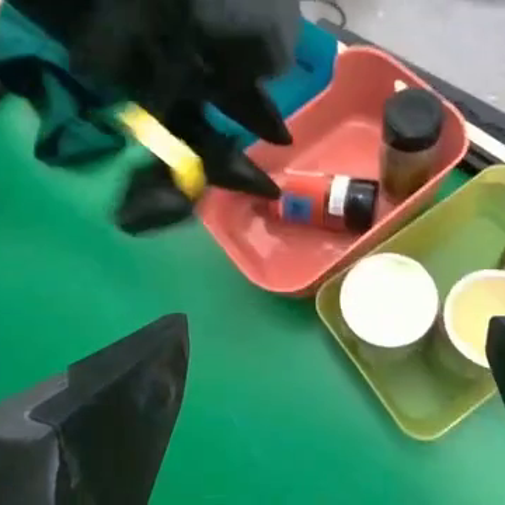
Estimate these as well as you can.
Prompt: The orange tray at 265,260 — depth?
Response: 16.4in

Prompt: Would you need to slide right to line up with the orange tray at 265,260? Reply YES or NO.
Response: NO

